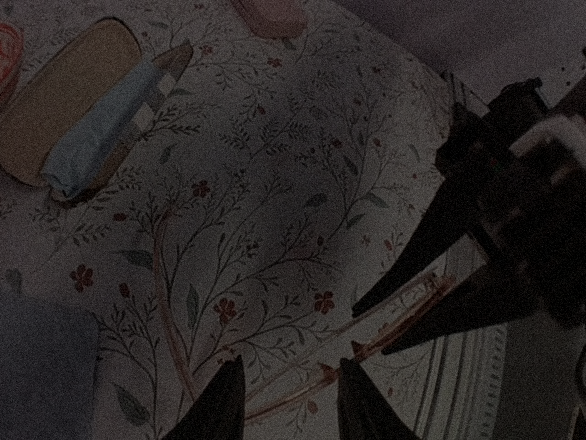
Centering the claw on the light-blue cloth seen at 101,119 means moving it 137 millimetres to the left and 68 millimetres up.
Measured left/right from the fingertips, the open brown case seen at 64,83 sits 168 millimetres to the left.
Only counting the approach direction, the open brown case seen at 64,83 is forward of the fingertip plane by 137 millimetres.
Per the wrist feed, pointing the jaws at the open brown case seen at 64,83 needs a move up.
